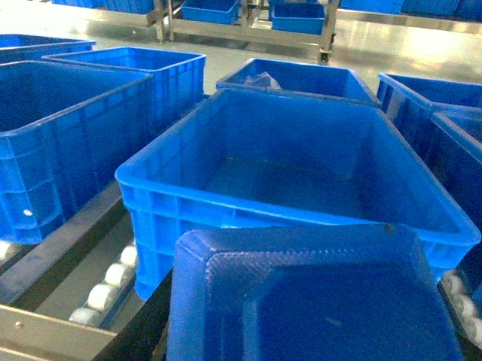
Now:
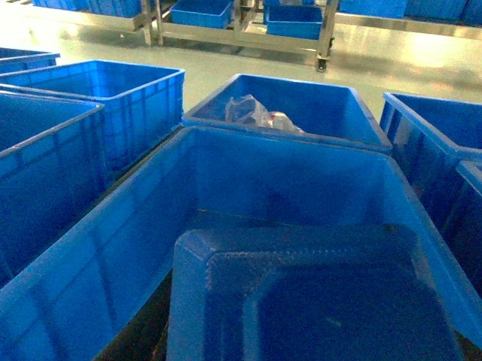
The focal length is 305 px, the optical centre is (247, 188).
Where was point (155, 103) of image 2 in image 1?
[184, 80]
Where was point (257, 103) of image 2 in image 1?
[271, 79]
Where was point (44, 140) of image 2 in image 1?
[119, 93]
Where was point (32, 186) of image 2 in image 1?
[110, 126]
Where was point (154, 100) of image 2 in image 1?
[183, 77]
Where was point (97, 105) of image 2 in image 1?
[147, 74]
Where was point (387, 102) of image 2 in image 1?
[381, 81]
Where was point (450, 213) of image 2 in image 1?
[426, 153]
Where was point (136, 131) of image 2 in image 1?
[170, 102]
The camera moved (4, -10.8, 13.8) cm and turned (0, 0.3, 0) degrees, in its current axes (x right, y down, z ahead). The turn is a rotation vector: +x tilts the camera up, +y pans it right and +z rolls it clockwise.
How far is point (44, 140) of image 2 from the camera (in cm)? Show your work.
In image 1: (119, 93)
Lens distortion: small
Without the rotation = (119, 93) rotated by (0, -0.3, 0) degrees = (117, 93)
Parallax in x = 117 - 44 = 73 px
Pixels from centre = 117 - 247 = -130 px
Depth = (focal length * move right - pixels from centre * move ahead) / parallax = (305 * 4 - (-130) * 13.8) / 73 = (1220 - (-1794)) / 73 = 3014 / 73 = 41.3 cm
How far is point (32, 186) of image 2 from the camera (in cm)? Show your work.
In image 1: (110, 126)
Lens distortion: small
Without the rotation = (110, 126) rotated by (0, -0.3, 0) degrees = (108, 126)
Parallax in x = 108 - 32 = 76 px
Pixels from centre = 108 - 247 = -139 px
Depth = (focal length * move right - pixels from centre * move ahead) / parallax = (305 * 4 - (-139) * 13.8) / 76 = (1220 - (-1918.2)) / 76 = 3138.2 / 76 = 41.3 cm
